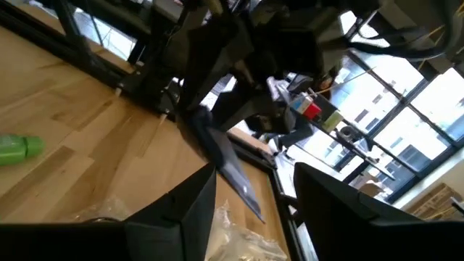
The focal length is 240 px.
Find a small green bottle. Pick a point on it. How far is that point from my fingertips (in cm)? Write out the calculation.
Where the fingertips would meet: at (259, 170), depth ≈ 10.9 cm
Small green bottle: at (19, 147), depth ≈ 25.6 cm
Forward = object depth - fingertip depth = 25.6 - 10.9 = 14.7 cm
Right of the fingertips ≈ -24.9 cm
Down from the fingertips ≈ 0.0 cm
Distance = √(forward² + right² + down²) = √(14.7² + (-24.9)² + 0.0²) = 28.9 cm
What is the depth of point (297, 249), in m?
0.427
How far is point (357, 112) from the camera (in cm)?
382.2
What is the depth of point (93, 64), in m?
0.493
